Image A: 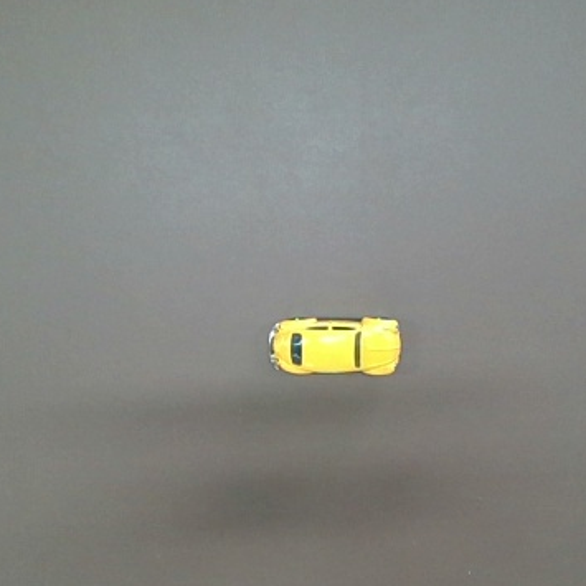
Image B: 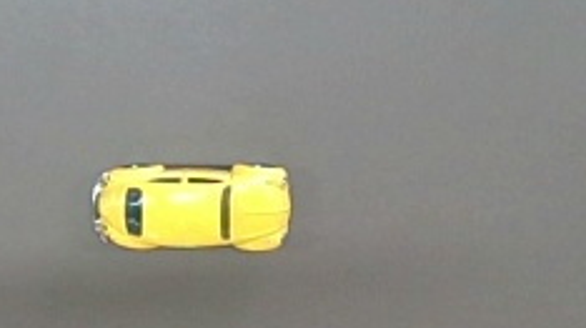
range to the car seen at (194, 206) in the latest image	52.3 centimetres.
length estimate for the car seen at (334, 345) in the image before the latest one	11.0 centimetres.
